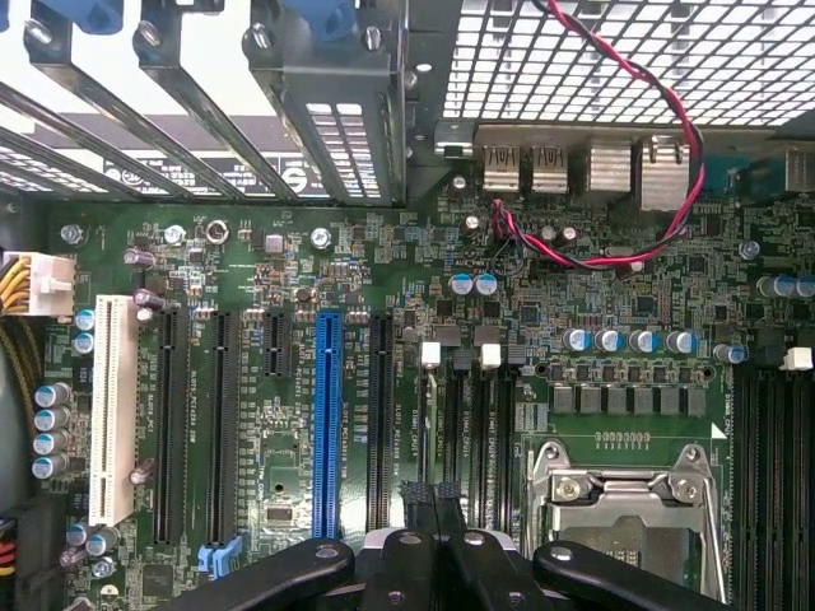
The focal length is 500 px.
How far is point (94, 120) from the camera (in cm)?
12.2
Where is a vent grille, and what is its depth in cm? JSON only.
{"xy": [736, 57], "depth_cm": 12.2}
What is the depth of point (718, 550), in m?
0.195
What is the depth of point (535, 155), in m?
0.185
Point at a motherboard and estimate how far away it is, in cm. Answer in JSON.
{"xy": [335, 357], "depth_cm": 19.3}
